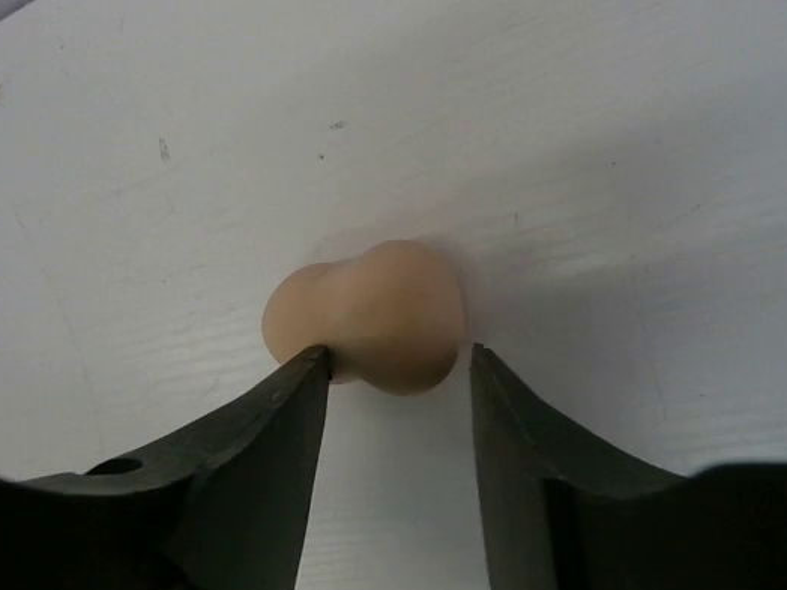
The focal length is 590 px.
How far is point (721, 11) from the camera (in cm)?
13.4
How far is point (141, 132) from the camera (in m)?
0.194
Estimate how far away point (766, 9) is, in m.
0.131
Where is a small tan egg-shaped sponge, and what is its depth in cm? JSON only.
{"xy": [385, 310], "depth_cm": 13.3}
